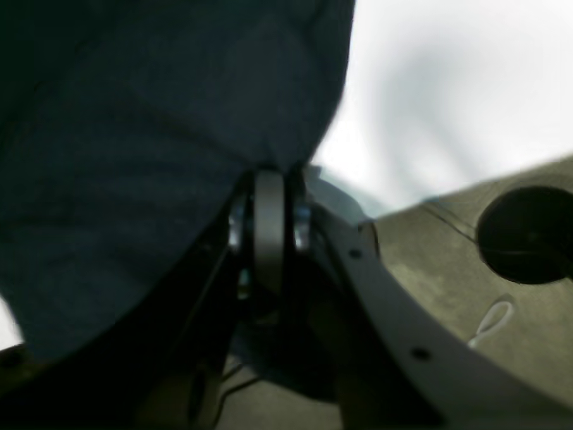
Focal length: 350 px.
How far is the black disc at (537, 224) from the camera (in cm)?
77.2
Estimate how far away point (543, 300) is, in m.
0.780
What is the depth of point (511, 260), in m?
0.759
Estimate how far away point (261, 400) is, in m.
1.145
